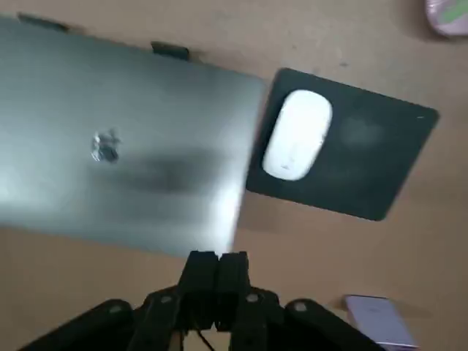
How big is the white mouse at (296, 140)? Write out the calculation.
Physical size ≈ 10.9 cm
Edge pixels: (282, 179), (314, 93)
Size in the image = √((314 - 282)² + (179 - 93)²) = 92 px
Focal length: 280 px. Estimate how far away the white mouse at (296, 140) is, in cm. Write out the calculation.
Distance = focal length · physical size / size in the image = 280 · 10.9 / 92 = 33.2 cm
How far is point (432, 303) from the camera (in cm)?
46.7
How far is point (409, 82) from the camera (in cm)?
32.8
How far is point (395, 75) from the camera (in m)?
0.33
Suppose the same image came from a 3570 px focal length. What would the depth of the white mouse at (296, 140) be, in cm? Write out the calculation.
Distance = focal length · physical size / size in the image = 3570 · 10.9 / 92 = 423.0 cm
